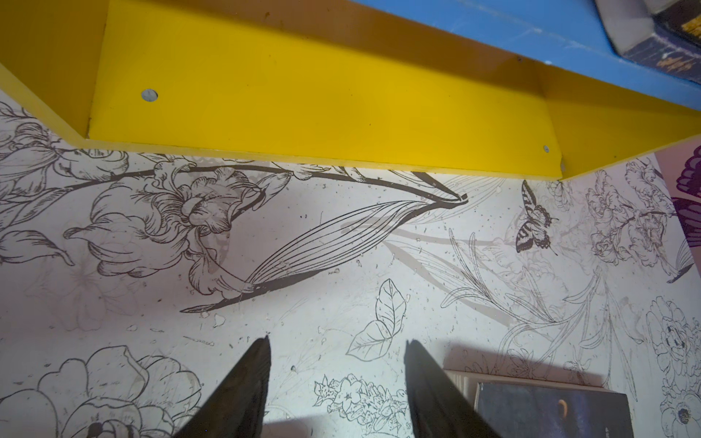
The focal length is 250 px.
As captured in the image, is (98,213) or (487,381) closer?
(98,213)

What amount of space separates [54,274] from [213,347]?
100 millimetres

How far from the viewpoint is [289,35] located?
228 millimetres

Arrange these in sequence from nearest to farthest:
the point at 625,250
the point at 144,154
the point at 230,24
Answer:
the point at 144,154
the point at 230,24
the point at 625,250

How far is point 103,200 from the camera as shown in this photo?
6.36 inches

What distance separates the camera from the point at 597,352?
27.2 centimetres

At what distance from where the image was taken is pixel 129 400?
142 millimetres

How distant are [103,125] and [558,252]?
0.450 metres

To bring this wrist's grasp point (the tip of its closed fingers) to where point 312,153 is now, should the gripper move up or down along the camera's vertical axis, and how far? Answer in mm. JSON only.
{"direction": "up", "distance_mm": 98}

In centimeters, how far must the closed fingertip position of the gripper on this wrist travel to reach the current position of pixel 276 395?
10.4

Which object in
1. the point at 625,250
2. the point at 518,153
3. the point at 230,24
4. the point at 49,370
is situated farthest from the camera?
the point at 625,250

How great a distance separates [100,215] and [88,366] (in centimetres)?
8.4

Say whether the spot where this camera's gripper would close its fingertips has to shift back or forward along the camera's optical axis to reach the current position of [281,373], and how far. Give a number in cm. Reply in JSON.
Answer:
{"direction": "forward", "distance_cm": 7.6}

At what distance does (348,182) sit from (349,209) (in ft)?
0.079

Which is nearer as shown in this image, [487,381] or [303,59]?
[487,381]

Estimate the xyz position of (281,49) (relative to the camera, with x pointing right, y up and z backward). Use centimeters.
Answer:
(-5.0, 13.8, -22.1)

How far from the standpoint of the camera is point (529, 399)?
0.647ft

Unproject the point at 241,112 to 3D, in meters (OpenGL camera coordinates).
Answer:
(-0.076, 0.075, -0.196)

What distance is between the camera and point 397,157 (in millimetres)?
235

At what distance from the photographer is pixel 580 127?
30.5cm

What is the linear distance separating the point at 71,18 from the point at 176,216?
12.1 cm

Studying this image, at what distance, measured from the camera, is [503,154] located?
0.940 feet

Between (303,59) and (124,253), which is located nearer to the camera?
(124,253)

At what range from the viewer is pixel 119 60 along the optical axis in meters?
0.175

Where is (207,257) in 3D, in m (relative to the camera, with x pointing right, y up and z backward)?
(-0.091, -0.028, -0.173)

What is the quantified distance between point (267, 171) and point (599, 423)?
36.6 centimetres

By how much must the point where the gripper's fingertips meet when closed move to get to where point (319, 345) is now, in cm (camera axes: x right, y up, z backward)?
(-1.2, -4.0, -8.8)
